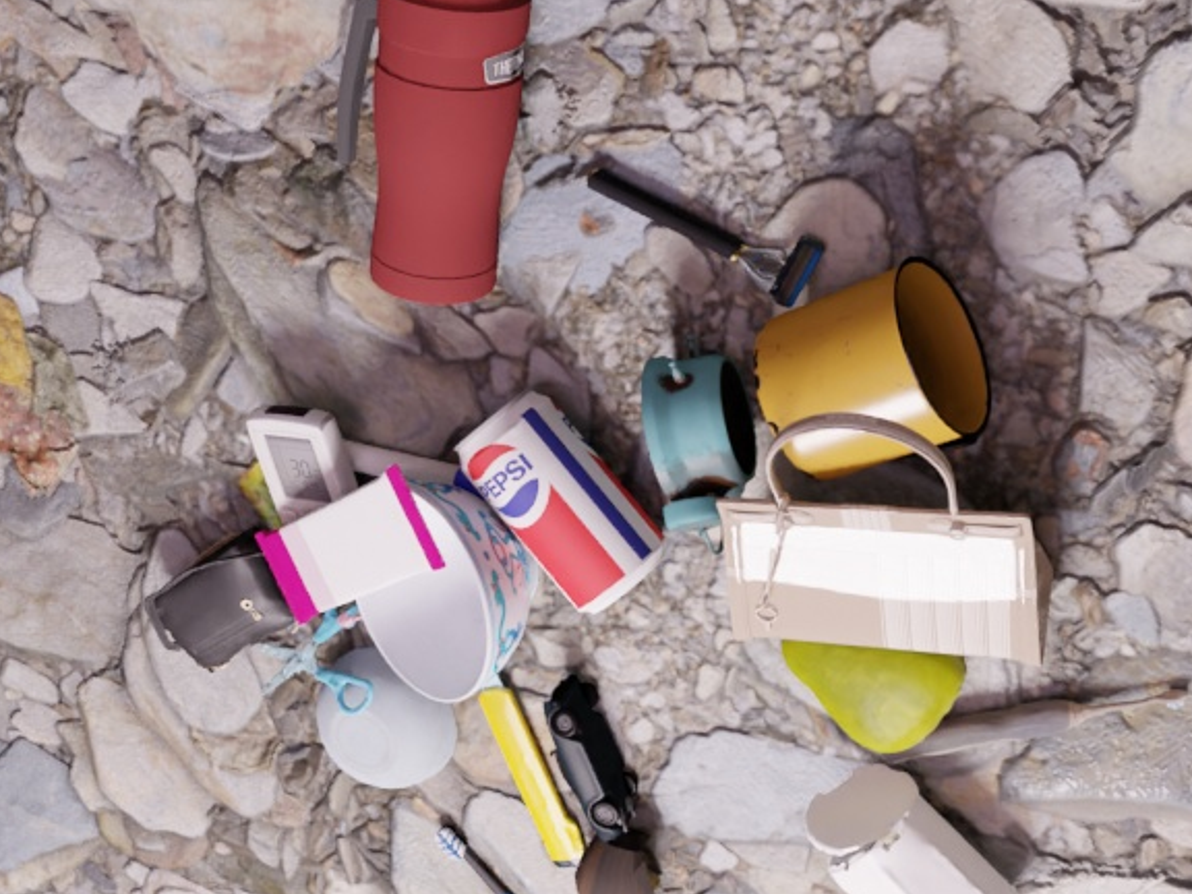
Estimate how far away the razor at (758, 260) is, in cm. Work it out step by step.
Opposite edges: (582, 164), (812, 279)
Actual span across the view ~ 14.7 cm
Apparent span = sqrt((812 - 582)**2 + (279 - 164)**2) = 257 px
Focal length ~ 1900 px
Depth = focal length * actual span / apparent span = 1900 * 14.7 / 257 = 108.7 cm
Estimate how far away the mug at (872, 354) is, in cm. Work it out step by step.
Opposite edges: (766, 421), (977, 331)
Actual span across the view ~ 12.5 cm
Apparent span = sqrt((977 - 766)**2 + (421 - 331)**2) = 229 px
Depth = focal length * actual span / apparent span = 1900 * 12.5 / 229 = 103.7 cm
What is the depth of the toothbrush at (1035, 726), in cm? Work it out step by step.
Opposite edges: (898, 753), (1177, 702)
Actual span across the view ~ 16.7 cm
Apparent span = sqrt((1177 - 898)**2 + (753 - 702)**2) = 284 px
Depth = focal length * actual span / apparent span = 1900 * 16.7 / 284 = 111.7 cm
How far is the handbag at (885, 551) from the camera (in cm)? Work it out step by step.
Opposite edges: (724, 551), (1042, 551)
Actual span across the view ~ 17.1 cm
Apparent span = 1042 - 724 = 318 px
Depth = focal length * actual span / apparent span = 1900 * 17.1 / 318 = 102.2 cm
